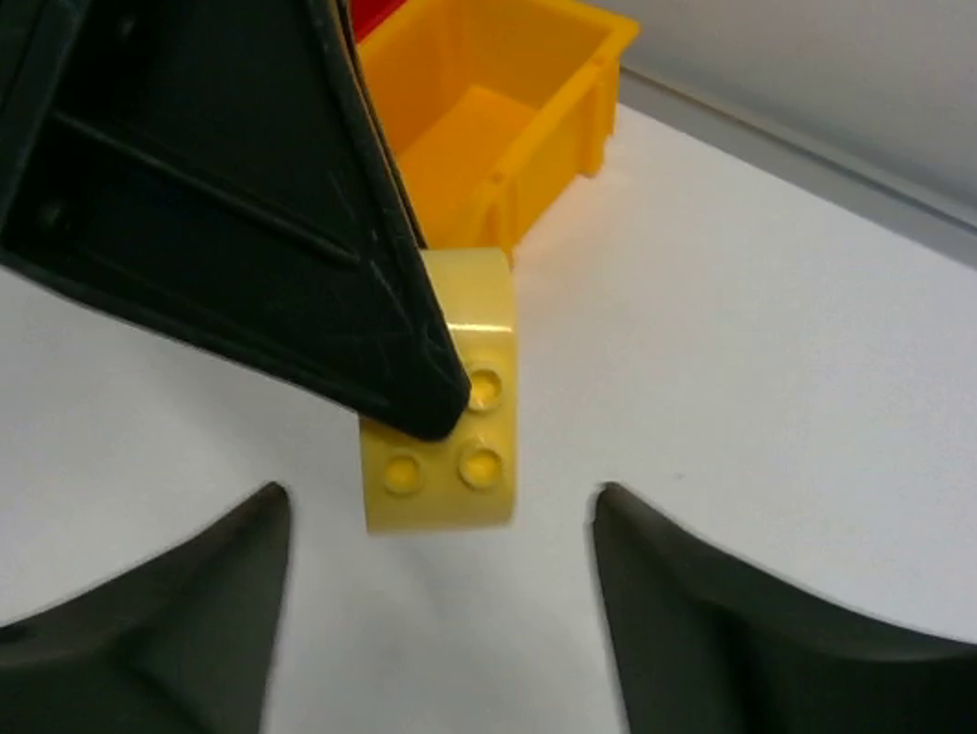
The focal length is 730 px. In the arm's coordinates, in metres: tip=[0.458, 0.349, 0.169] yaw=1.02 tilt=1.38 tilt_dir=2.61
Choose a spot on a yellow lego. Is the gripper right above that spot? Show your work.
Yellow lego: at (452, 484)
Spot straight below the gripper: (441, 502)
Gap right in the image ~ 0.004 m
Gap up in the image ~ 0.000 m
Image right, in the arm's axes = (cos(yaw), sin(yaw)) = (cos(1.02), sin(1.02)) = (0.523, 0.852)
Image up, in the arm's axes = (-sin(yaw), cos(yaw)) = (-0.852, 0.523)
Move = gap right * image right + gap up * image up = 0.004 * (0.523, 0.852) + 0.000 * (-0.852, 0.523) = (0.002, 0.003) m
New position = tip + move = (0.458, 0.349) + (0.002, 0.003) = (0.460, 0.352) m
Distance to move = sqrt(0.002**2 + 0.003**2) = 0.004 m
Lined up (within 0.02 m)? 0.004 < 0.02, so yes
